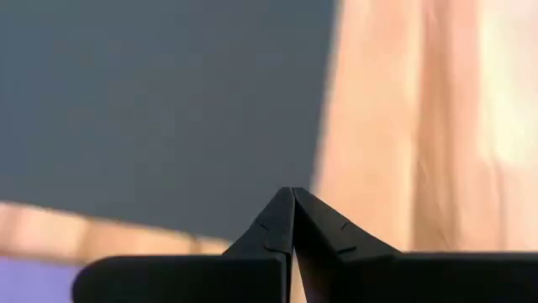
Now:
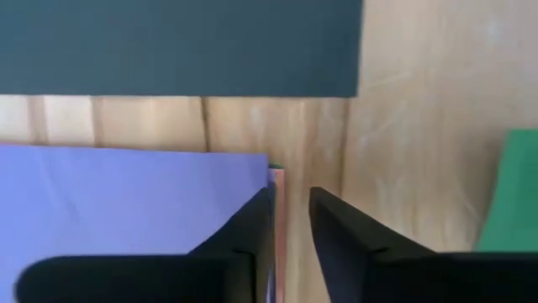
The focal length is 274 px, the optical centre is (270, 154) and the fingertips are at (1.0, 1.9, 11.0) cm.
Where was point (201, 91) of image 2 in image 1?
[191, 229]
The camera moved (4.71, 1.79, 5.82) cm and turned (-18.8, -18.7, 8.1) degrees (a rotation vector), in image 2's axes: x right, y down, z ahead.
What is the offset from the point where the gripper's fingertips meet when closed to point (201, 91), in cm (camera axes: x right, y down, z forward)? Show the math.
Same point in image 1: (191, 229)
Lens distortion: small
Corrected for the turn = (191, 229) rotated by (18.8, 18.7, -8.1) degrees = (288, 139)
Parallax in x = 288 - 201 = 87 px
Pixels from centre = 288 - 270 = 18 px
Depth = (focal length · move right - pixels from centre · move ahead) / parallax = (274 · 4.71 - 18 · 5.82) / 87 = (1290.54 - 104.76) / 87 = 1185.78 / 87 = 13.6 cm
Right of the camera = (x - centre x) · depth / focal length = (201 - 270) · 13.6 / 274 = -3.4 cm
Down from the camera = (y - centre y) · depth / focal length = (91 - 154) · 13.6 / 274 = -3.1 cm
From the fingertips = (right, down, depth) - fingertips = (-3.4, -3.1, 13.6) - (1.0, 1.9, 11.0) = (-4.4, -5.0, 2.6) cm
Between the fingers? no
